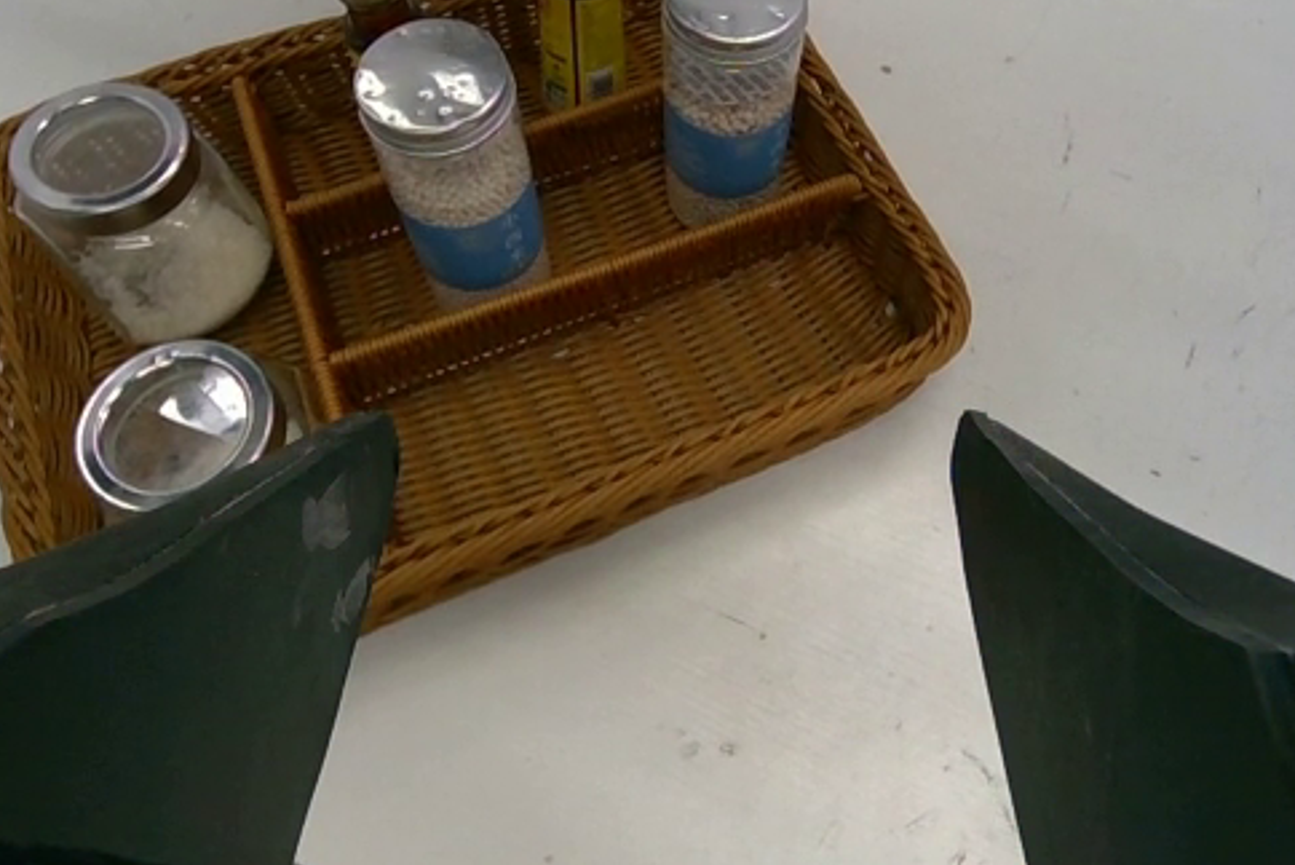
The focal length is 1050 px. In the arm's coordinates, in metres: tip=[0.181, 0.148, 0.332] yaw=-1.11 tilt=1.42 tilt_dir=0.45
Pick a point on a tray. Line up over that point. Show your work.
Tray: at (664, 370)
Spot straight below the gripper: (688, 762)
Offset right in the picture ≈ -0.013 m
Offset up in the picture ≈ 0.172 m
Picture right, in the arm's axes = (cos(yaw), sin(yaw)) = (cos(-1.11), sin(-1.11)) = (0.445, -0.896)
Picture up, in the arm's axes = (-sin(yaw), cos(yaw)) = (0.896, 0.445)
Move = offset right · picture right + offset up · picture up = -0.013 · (0.445, -0.896) + 0.172 · (0.896, 0.445) = (0.148, 0.088) m
New position = tip + move = (0.181, 0.148) + (0.148, 0.088) = (0.329, 0.236) m
Distance to move = √(0.148² + 0.088²) = 0.172 m
Lined up to begin with (within 0.02 m)? 0.172 ≥ 0.02, so no
